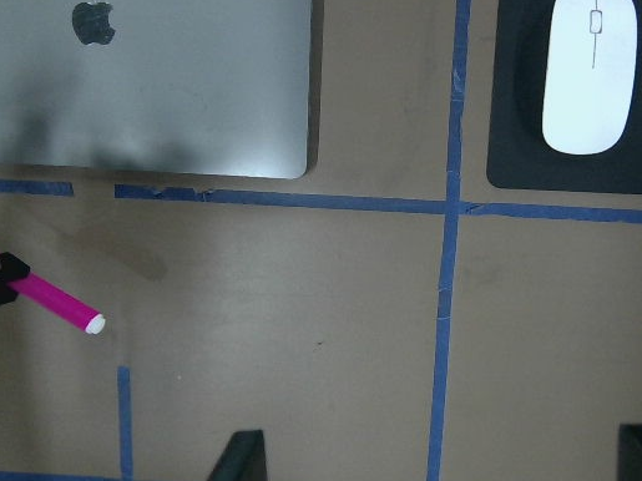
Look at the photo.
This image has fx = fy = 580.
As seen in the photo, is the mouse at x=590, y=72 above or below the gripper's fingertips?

Above.

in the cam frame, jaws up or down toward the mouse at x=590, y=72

Up.

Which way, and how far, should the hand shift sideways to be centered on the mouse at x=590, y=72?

Right: 11.8 centimeters.

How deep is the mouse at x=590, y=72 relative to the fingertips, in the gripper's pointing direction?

~23.9 centimeters.

